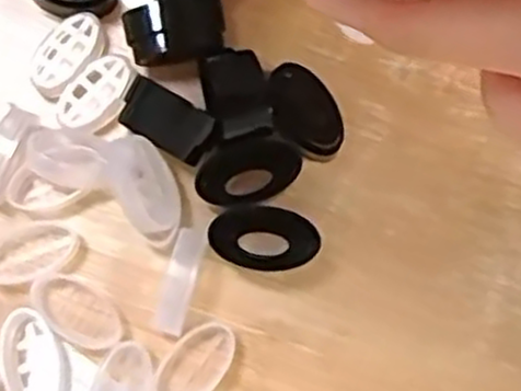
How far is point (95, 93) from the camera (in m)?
0.277
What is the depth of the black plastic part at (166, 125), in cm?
27.3
